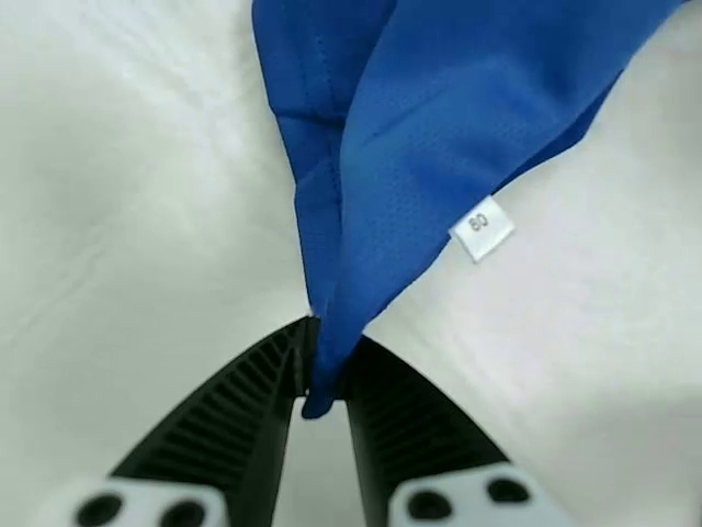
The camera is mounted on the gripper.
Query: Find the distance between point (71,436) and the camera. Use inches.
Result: About 9.4 inches
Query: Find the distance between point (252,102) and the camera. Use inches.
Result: About 6.6 inches
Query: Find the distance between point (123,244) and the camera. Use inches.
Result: About 7.8 inches
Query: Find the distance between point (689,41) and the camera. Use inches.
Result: About 5.4 inches
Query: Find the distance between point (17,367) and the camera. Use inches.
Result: About 9.1 inches
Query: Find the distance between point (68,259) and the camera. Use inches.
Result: About 8.1 inches
